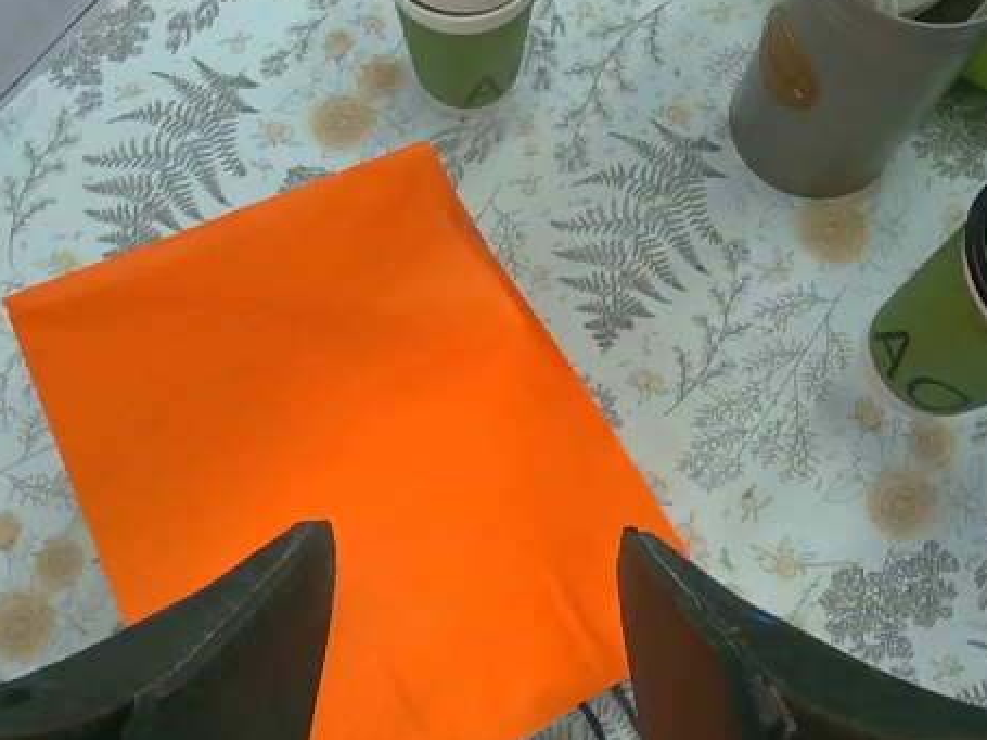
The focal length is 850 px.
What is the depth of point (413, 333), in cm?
37.9
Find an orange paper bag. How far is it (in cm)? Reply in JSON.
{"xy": [322, 354], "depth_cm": 36.9}
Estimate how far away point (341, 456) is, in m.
0.353
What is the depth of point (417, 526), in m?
0.342
